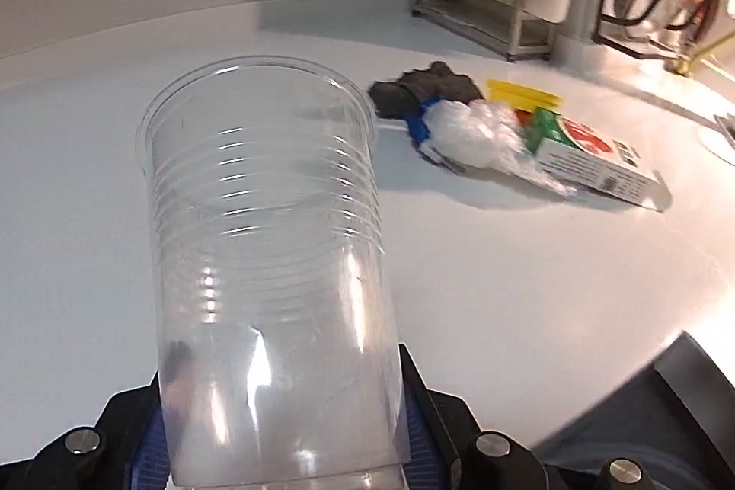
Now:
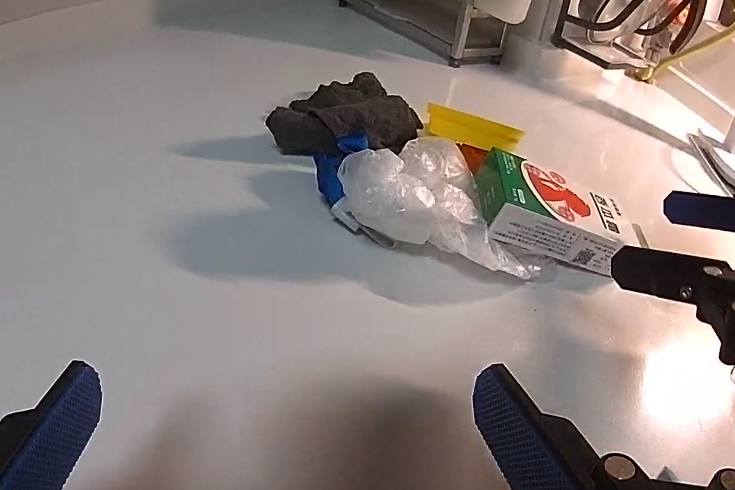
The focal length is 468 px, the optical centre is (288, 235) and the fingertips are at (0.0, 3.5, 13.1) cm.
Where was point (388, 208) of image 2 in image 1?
[460, 138]
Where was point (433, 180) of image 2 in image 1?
[492, 122]
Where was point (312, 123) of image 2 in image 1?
[402, 93]
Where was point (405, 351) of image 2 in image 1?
[477, 235]
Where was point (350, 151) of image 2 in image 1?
[431, 105]
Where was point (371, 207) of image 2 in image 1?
[448, 137]
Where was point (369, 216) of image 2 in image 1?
[447, 145]
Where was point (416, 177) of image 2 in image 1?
[479, 118]
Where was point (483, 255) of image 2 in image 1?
[531, 174]
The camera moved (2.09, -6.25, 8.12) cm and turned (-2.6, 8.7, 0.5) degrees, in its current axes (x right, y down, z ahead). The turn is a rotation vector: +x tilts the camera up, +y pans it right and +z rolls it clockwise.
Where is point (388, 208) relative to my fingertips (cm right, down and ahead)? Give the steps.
In image 1: (460, 138)
Lens distortion: too large to triangulate
Depth ≈ 20.7 cm
Right of the camera = (x − centre x) × depth / focal length = (388 − 288) × 20.7 / 468 = 4.4 cm
Down from the camera = (y − centre y) × depth / focal length = (208 − 235) × 20.7 / 468 = -1.2 cm
From the fingertips = (right, down, depth) − fingertips = (4.4, -1.2, 20.7) − (0.0, 3.5, 13.1) = (4.4, -4.7, 7.6) cm
Would closing now pinch that exact spot? no
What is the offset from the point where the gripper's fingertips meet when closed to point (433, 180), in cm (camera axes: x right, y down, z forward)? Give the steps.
In image 1: (492, 122)
Lens distortion: too large to triangulate
Depth ≈ 21.3 cm
Right of the camera ≈ 6.9 cm
Down from the camera ≈ -2.6 cm
From the fingertips = (right, down, depth) − fingertips = (6.9, -2.6, 21.3) − (0.0, 3.5, 13.1) = (6.9, -6.1, 8.2) cm
Would closing now pinch that exact spot? no
